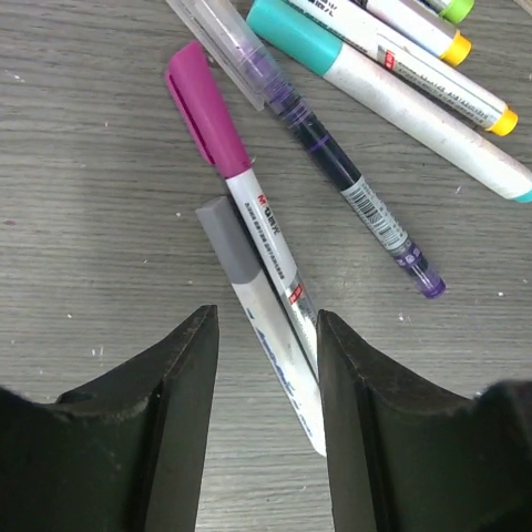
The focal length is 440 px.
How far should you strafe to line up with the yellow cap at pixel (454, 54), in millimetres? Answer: Right 63 millimetres
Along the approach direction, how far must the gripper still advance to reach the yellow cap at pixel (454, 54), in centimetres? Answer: ~6 centimetres
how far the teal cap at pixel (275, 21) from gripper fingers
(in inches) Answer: ~4 inches
